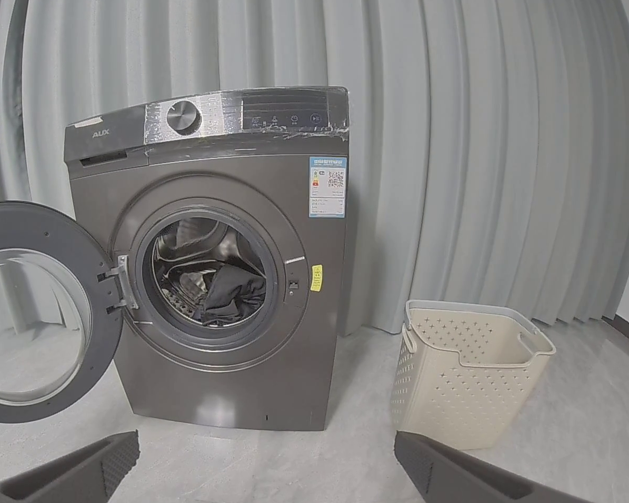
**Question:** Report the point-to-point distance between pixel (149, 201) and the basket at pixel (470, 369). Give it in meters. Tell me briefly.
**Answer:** Straight-line distance, pixel (149, 201) to the basket at pixel (470, 369): 0.781 metres.

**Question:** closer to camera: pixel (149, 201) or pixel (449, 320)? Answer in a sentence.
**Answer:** Of the two, pixel (149, 201) and pixel (449, 320), the one nearest the camera is pixel (149, 201).

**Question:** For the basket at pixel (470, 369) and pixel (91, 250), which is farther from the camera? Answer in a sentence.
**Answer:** Between pixel (91, 250) and the basket at pixel (470, 369), the one that lies farther from the camera is the basket at pixel (470, 369).

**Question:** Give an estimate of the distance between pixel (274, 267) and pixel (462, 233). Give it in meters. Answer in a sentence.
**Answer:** Measured point to point, pixel (274, 267) and pixel (462, 233) are 0.977 metres apart.

